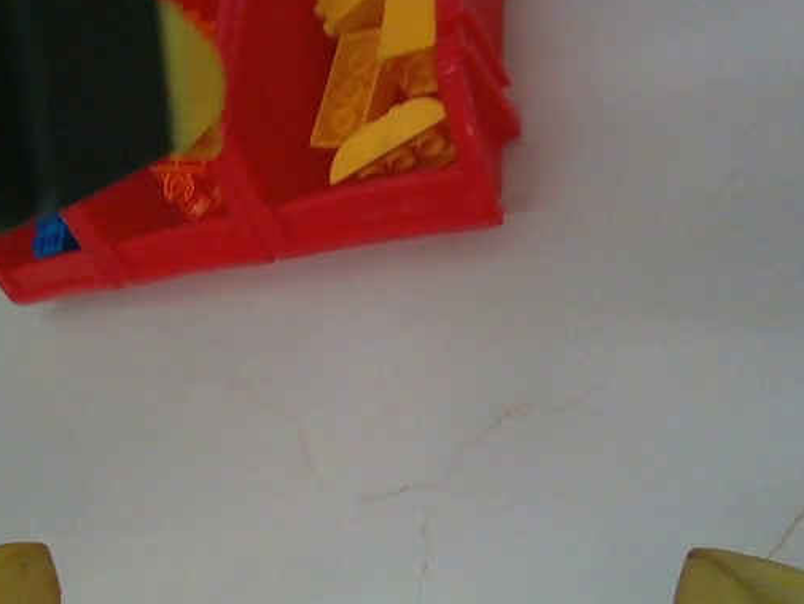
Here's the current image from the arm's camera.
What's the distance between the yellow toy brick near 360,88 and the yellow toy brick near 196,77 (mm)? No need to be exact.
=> Approximately 177 mm
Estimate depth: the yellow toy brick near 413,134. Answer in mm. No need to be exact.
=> Approximately 280 mm
